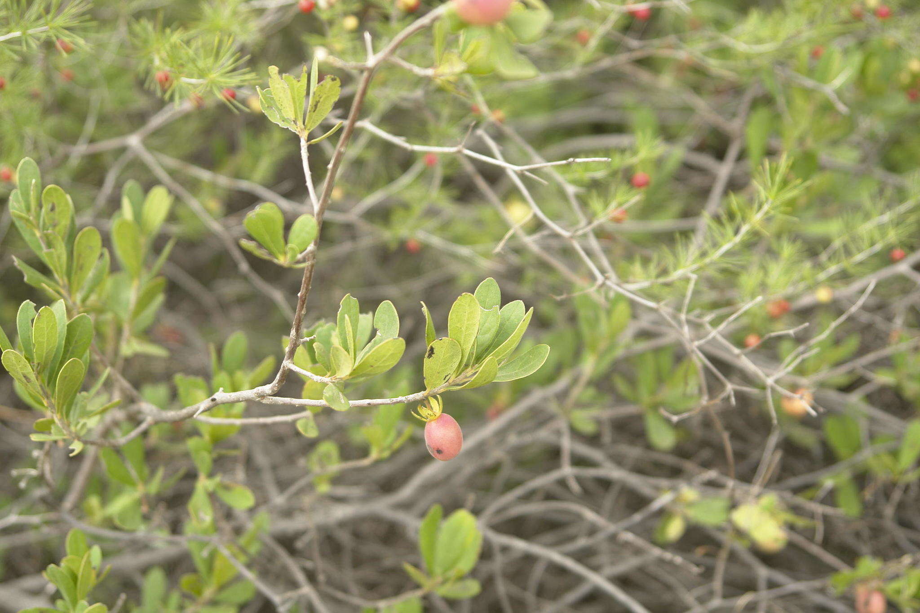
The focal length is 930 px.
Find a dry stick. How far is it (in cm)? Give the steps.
Location: (335, 170)
Edge pixels: (272, 385), (443, 5)
Size in pixels = sqrt((443 - 272)**2 + (385 - 5)**2) = 417 px
Actual size ~ 14.1 cm
Depth = focal length * actual size / size in pixels = 930 * 14.1 / 417 = 31.4 cm
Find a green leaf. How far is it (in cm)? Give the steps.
Location: (464, 324)
Edge pixels: (461, 366), (466, 293)
Size in pixels = sqrt((466 - 461)**2 + (366 - 293)**2) = 73 px
Actual size ~ 2.7 cm
Depth = focal length * actual size / size in pixels = 930 * 2.7 / 73 = 34.4 cm
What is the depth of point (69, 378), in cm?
38.5
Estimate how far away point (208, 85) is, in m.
0.46
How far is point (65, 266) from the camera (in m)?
0.45
